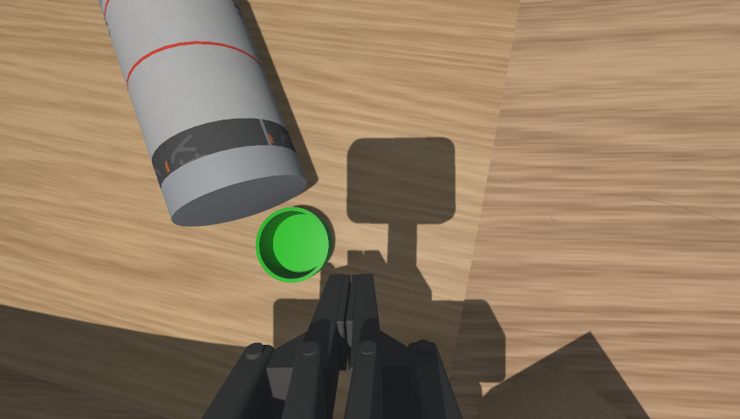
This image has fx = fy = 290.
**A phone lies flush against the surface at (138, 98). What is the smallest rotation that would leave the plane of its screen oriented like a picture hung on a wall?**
approximately 59°

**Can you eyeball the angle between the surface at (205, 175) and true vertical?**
approximately 85°

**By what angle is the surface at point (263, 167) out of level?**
approximately 45°

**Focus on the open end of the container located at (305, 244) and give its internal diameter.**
approximately 37 millimetres

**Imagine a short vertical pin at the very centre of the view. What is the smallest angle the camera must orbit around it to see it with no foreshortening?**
approximately 83°

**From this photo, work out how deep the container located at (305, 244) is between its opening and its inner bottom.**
approximately 15 millimetres

